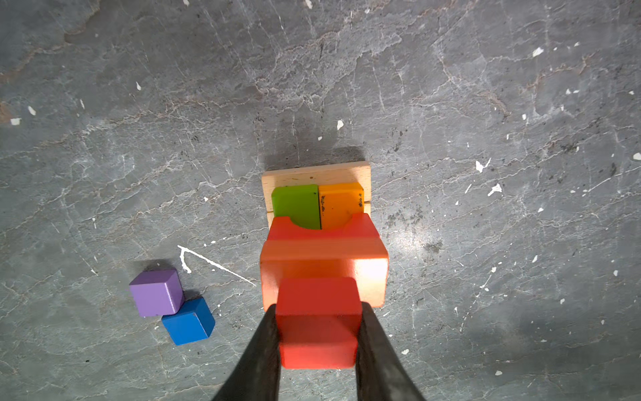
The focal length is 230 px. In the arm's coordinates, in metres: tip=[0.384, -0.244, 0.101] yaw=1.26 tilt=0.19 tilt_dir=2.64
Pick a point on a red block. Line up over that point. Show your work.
Red block: at (319, 309)
Going straight down, the gripper lands at: (318, 320)
Offset right in the picture: about 0.000 m
Offset up in the picture: about 0.015 m
Picture right, in the arm's axes = (cos(yaw), sin(yaw)) = (cos(1.26), sin(1.26)) = (0.306, 0.952)
Picture up, in the arm's axes = (-sin(yaw), cos(yaw)) = (-0.952, 0.306)
Move = offset right * picture right + offset up * picture up = 0.000 * (0.306, 0.952) + 0.015 * (-0.952, 0.306) = (-0.014, 0.005) m
New position = tip + move = (0.384, -0.244) + (-0.014, 0.005) = (0.370, -0.239) m
Distance to move = sqrt((-0.014)^2 + 0.005^2) = 0.015 m
Lined up to begin with (within 0.02 m)? 0.015 < 0.02, so yes
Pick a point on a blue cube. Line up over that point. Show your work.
Blue cube: at (190, 324)
Going straight down, the gripper lands at: (318, 320)
Offset right in the picture: about -0.102 m
Offset up in the picture: about -0.077 m
Picture right, in the arm's axes = (cos(yaw), sin(yaw)) = (cos(1.26), sin(1.26)) = (0.306, 0.952)
Picture up, in the arm's axes = (-sin(yaw), cos(yaw)) = (-0.952, 0.306)
Move = offset right * picture right + offset up * picture up = -0.102 * (0.306, 0.952) + (-0.077) * (-0.952, 0.306) = (0.042, -0.121) m
New position = tip + move = (0.384, -0.244) + (0.042, -0.121) = (0.426, -0.365) m
Distance to move = sqrt(0.042^2 + (-0.121)^2) = 0.128 m
Lined up to begin with (within 0.02 m)? 0.128 >= 0.02, so no
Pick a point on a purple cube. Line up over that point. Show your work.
Purple cube: at (157, 288)
Going straight down, the gripper lands at: (318, 320)
Offset right in the picture: about -0.122 m
Offset up in the picture: about -0.042 m (measured parallel to the ground, though from here the point appears above the landing spot)
Picture right, in the arm's axes = (cos(yaw), sin(yaw)) = (cos(1.26), sin(1.26)) = (0.306, 0.952)
Picture up, in the arm's axes = (-sin(yaw), cos(yaw)) = (-0.952, 0.306)
Move = offset right * picture right + offset up * picture up = -0.122 * (0.306, 0.952) + (-0.042) * (-0.952, 0.306) = (0.003, -0.129) m
New position = tip + move = (0.384, -0.244) + (0.003, -0.129) = (0.387, -0.373) m
Distance to move = sqrt(0.003^2 + (-0.129)^2) = 0.129 m
Lined up to begin with (within 0.02 m)? 0.129 >= 0.02, so no
